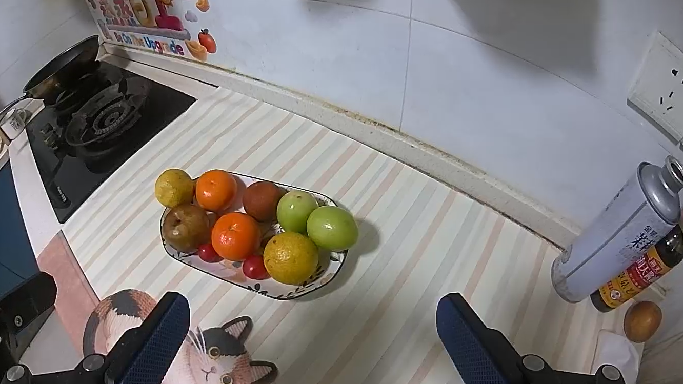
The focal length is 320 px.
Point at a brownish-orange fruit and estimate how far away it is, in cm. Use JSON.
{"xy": [261, 197], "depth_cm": 39.9}
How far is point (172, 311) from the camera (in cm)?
10.0
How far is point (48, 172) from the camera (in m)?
0.584
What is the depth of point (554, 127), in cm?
27.7
